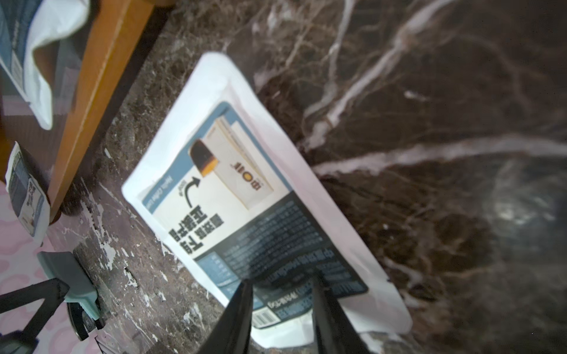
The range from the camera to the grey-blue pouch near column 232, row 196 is 9.6 centimetres.
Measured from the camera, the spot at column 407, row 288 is 7.7 centimetres away.
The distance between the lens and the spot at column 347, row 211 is 8.1 centimetres.
